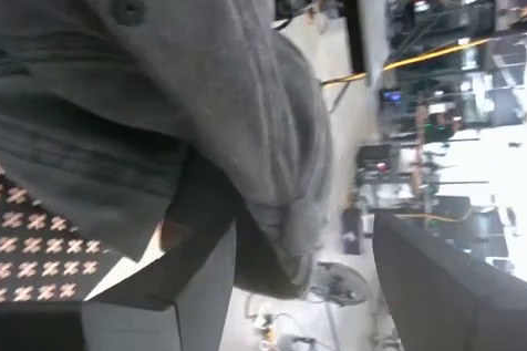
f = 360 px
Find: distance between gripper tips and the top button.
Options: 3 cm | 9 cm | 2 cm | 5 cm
9 cm
